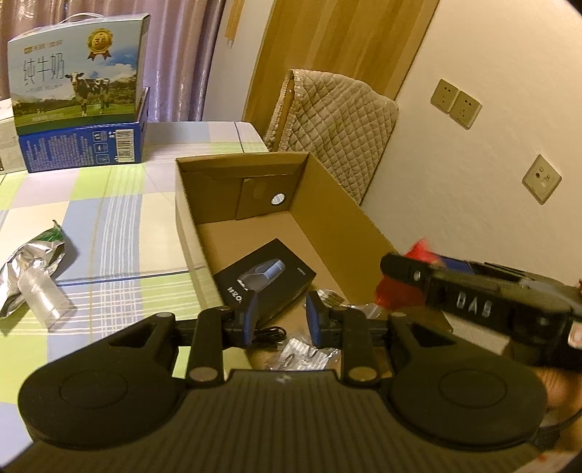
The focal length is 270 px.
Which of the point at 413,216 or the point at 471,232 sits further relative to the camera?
the point at 413,216

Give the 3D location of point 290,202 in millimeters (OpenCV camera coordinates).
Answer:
(13, -53, 492)

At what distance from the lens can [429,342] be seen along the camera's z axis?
7.6 centimetres

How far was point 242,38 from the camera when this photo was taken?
2.330 feet

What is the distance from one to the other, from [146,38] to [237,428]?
1.842 ft

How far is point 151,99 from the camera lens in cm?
123.6

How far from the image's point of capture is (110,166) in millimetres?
460

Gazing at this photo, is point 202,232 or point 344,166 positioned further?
point 344,166

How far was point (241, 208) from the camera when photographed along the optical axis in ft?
1.445

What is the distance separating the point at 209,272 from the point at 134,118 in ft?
1.264

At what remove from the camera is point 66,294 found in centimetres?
27.5

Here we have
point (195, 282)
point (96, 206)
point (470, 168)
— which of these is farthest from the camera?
point (470, 168)

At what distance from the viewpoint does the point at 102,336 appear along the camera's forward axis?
0.261 metres

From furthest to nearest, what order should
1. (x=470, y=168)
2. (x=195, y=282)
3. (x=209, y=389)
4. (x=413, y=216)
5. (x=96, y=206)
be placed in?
(x=413, y=216)
(x=470, y=168)
(x=96, y=206)
(x=195, y=282)
(x=209, y=389)

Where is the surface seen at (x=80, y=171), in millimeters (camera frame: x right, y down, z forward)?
(-406, -119, 424)

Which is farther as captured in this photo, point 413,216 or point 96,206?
point 413,216

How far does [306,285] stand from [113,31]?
50.2 cm

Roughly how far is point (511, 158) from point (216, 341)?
750 millimetres

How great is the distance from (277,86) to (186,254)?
1.766 ft

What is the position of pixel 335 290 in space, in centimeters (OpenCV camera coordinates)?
(8.1, 9.2, 41.2)

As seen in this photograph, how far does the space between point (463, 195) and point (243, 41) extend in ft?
2.656

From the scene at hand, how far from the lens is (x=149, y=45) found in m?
1.014

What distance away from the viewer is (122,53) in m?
0.319
